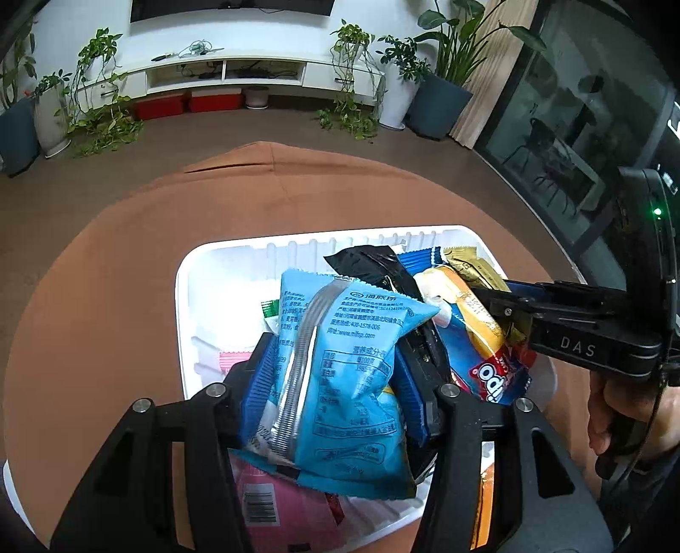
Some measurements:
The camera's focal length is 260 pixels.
The 3D distance between the spot at (x=158, y=237) and the spot at (x=384, y=184) comes to 309 millimetres.
Looking at the spot at (x=474, y=90) and the spot at (x=277, y=234), the one further back is the spot at (x=474, y=90).
The spot at (x=158, y=237) appears at a camera distance of 220 millimetres.
In this image, the depth of the spot at (x=223, y=328) is roughly 177 millimetres.
As for the spot at (x=261, y=457) and the spot at (x=384, y=184), the farther away is the spot at (x=384, y=184).
The distance from the camera to the spot at (x=446, y=389) is 75 millimetres.
